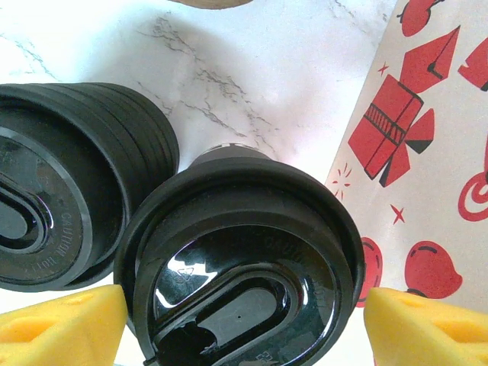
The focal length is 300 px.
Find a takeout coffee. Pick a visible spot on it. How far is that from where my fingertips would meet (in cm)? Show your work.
Where the fingertips would meet: at (245, 301), depth ≈ 9.3 cm
Takeout coffee: at (244, 260), depth ≈ 8.2 cm
Forward = object depth - fingertip depth = 8.2 - 9.3 = -1.1 cm
Right of the fingertips ≈ 0.0 cm
Down from the fingertips ≈ -1.6 cm
Straight-line distance = √(forward² + right² + down²) = √((-1.1)² + 0.0² + (-1.6)²) = 1.9 cm
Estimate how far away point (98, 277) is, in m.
0.131
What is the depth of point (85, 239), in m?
0.109
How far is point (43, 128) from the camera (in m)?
0.103
